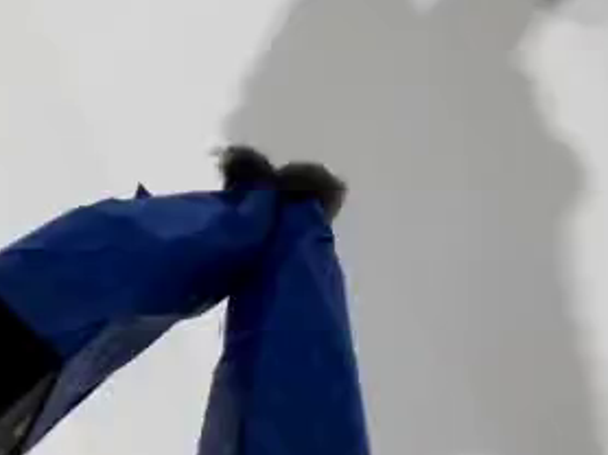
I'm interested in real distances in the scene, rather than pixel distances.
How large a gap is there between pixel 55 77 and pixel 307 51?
62mm

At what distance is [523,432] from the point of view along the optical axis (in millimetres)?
219

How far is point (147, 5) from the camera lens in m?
0.228

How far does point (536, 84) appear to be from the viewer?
20.2 cm

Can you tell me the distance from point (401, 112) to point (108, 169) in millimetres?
70

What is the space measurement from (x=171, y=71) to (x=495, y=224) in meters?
0.076

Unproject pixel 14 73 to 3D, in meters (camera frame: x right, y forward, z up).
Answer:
(-0.067, 0.245, 0.036)

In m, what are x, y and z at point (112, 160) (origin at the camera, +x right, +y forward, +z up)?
(-0.043, 0.240, 0.015)

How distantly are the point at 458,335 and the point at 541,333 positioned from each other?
1.6cm

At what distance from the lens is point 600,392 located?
0.211 metres

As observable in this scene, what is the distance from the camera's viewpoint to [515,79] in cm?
20.3

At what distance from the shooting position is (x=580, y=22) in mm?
197

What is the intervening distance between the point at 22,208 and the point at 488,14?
11.9 centimetres

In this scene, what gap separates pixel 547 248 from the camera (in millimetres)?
208

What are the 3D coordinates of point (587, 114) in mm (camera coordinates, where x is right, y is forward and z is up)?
(52, 200, 20)

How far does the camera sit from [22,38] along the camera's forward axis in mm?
242

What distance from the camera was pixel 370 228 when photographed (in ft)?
0.723

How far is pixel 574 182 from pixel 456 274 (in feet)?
0.096
